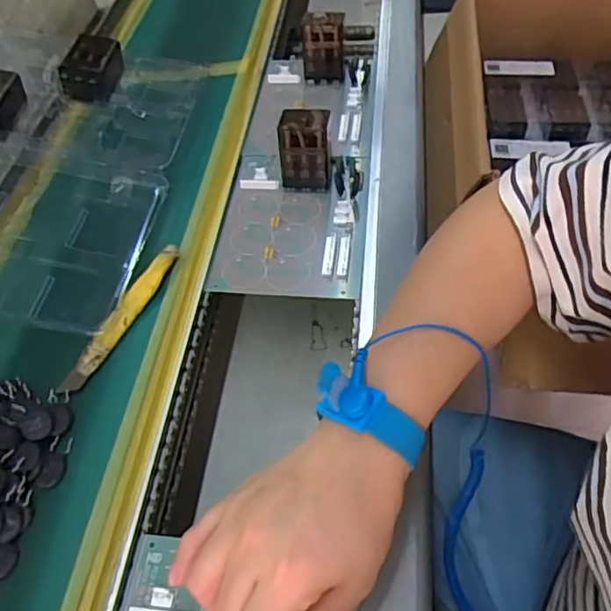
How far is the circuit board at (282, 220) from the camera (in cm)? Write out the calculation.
Edges: (300, 82), (283, 296)
Physical size across the view: about 19.5 cm
Size in pixels = sqrt((300 - 283)^2 + (296 - 82)^2) = 215 px
Focal length: about 570 px
Distance = focal length * physical size / size in pixels = 570 * 19.5 / 215 = 51.7 cm
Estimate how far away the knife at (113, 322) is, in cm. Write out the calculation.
Edges: (176, 247), (64, 393)
Physical size across the view: about 13.7 cm
Size in pixels = sqrt((176 - 64)^2 + (393 - 247)^2) = 184 px
Distance = focal length * physical size / size in pixels = 570 * 13.7 / 184 = 42.4 cm
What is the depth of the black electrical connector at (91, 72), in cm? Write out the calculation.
Edges: (91, 34), (91, 103)
Physical size across the view: about 6.8 cm
Size in pixels = 103 - 34 = 69 px
Distance = focal length * physical size / size in pixels = 570 * 6.8 / 69 = 56.2 cm
